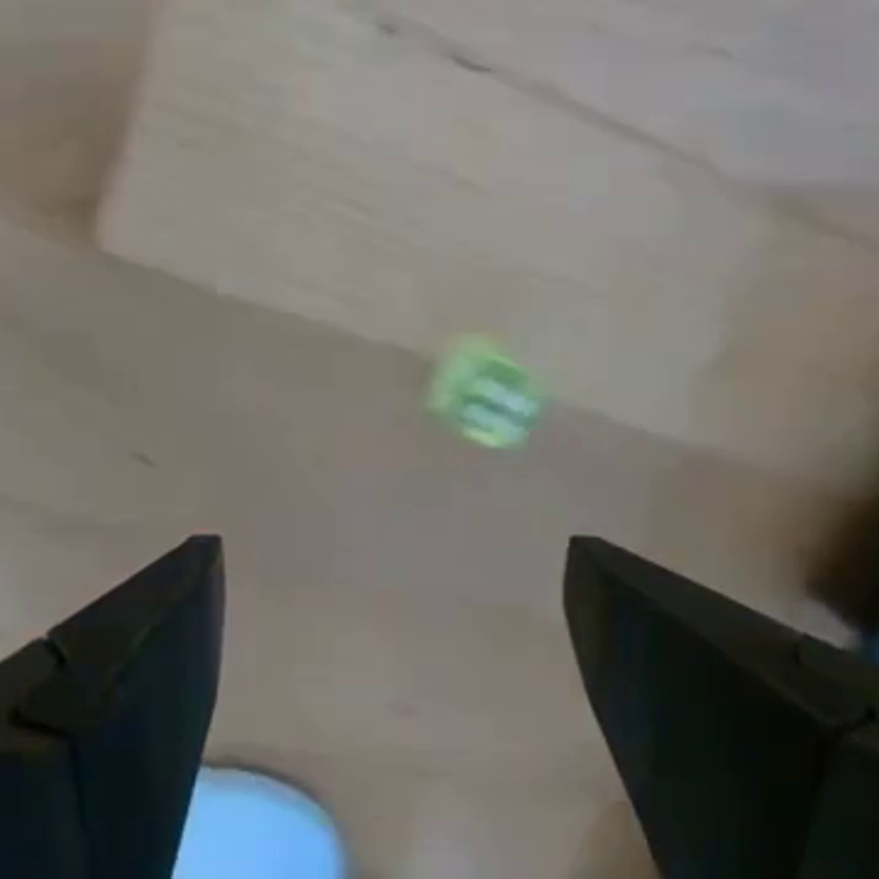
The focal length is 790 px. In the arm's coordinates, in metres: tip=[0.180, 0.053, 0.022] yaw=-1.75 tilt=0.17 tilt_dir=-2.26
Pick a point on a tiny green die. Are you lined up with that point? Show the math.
Tiny green die: pixel (484, 394)
Spot straight below the gripper: (351, 436)
Error right in the image ~ 0.025 m
Error up in the image ~ 0.007 m
Image right, in the arm's axes = (cos(yaw), sin(yaw)) = (cos(-1.75), sin(-1.75)) = (-0.178, -0.984)
Image up, in the arm's axes = (-sin(yaw), cos(yaw)) = (0.984, -0.178)
Move = error right * image right + error up * image up = 0.025 * (-0.178, -0.984) + 0.007 * (0.984, -0.178) = (0.002, -0.026) m
Target = tip + move = (0.180, 0.053) + (0.002, -0.026) = (0.182, 0.027) m
Length of the move = sqrt(0.002**2 + (-0.026)**2) = 0.026 m
Lined up (within 0.02 m)? 0.026 >= 0.02, so no
